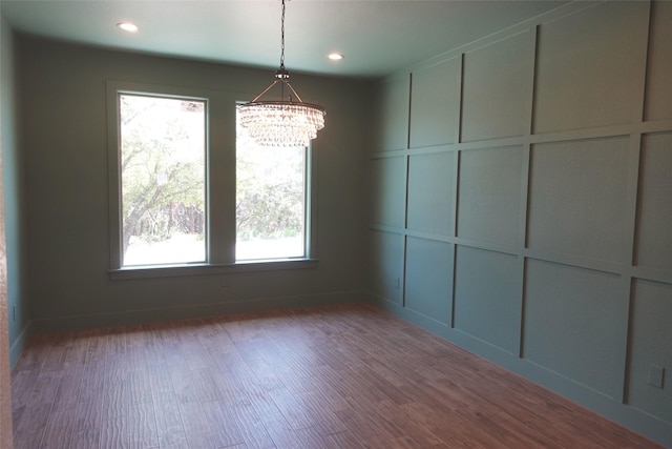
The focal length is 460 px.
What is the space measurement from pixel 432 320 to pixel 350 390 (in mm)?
1492

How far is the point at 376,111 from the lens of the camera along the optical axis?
207 inches

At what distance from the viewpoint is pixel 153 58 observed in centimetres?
439

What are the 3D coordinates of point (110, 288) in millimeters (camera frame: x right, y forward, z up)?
(-2159, 4406, -614)

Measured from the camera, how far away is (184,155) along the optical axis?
15.3 ft

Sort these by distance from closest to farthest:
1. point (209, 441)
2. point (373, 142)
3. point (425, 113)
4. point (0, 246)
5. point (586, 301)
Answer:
point (0, 246), point (209, 441), point (586, 301), point (425, 113), point (373, 142)

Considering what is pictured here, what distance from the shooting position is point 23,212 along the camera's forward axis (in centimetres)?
392

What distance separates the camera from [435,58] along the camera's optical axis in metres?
4.21

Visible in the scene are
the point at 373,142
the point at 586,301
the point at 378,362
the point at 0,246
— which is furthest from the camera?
the point at 373,142

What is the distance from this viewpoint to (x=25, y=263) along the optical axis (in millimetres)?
3969

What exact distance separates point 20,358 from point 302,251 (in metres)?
2.80

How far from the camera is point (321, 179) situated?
5.23 meters

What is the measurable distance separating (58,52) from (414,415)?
417 centimetres

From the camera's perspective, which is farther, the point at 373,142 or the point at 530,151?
the point at 373,142

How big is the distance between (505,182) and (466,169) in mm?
450

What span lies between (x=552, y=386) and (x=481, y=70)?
96.6 inches

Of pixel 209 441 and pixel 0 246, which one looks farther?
pixel 209 441

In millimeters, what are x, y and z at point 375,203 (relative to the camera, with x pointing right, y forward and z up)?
(454, 5305, 242)

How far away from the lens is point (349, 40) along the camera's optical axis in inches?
149

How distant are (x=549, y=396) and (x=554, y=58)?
2290 mm

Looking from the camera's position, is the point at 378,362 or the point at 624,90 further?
the point at 378,362

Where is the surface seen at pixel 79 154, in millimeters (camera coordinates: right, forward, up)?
(-2341, 4191, 642)

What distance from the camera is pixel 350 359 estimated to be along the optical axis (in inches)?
145
